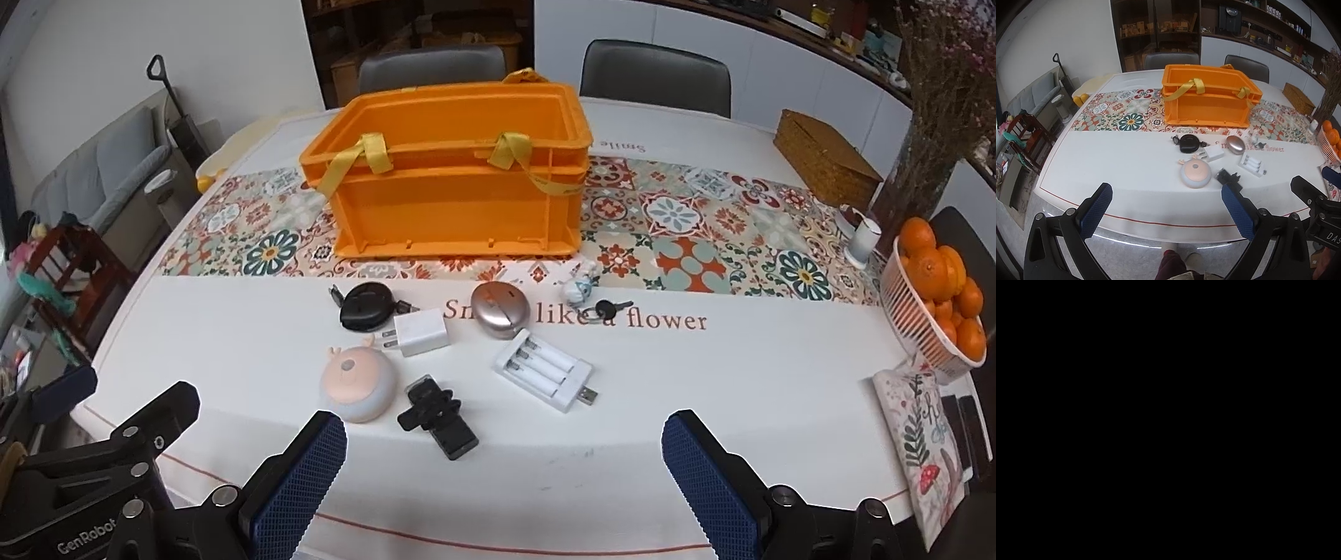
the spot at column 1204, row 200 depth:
27.1 cm
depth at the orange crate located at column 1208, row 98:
33.7 cm
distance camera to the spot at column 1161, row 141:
38.3 cm
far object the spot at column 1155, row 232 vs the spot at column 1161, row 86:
the spot at column 1161, row 86
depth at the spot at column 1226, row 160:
33.0 cm
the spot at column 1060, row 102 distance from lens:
132.0 cm
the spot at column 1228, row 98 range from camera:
31.6 cm
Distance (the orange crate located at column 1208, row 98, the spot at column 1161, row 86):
34.6 cm
